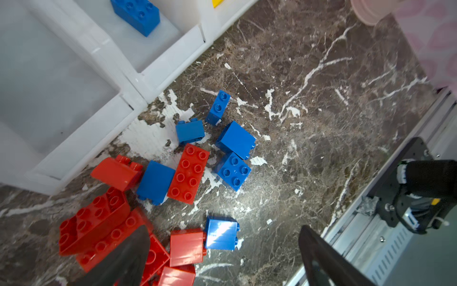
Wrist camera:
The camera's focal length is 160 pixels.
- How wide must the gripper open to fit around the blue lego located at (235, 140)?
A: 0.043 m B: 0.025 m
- A
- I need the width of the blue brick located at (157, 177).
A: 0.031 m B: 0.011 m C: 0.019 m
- A
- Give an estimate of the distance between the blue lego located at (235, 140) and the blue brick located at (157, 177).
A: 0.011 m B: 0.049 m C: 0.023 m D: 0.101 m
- D
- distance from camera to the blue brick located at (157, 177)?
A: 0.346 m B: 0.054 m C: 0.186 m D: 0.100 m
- C
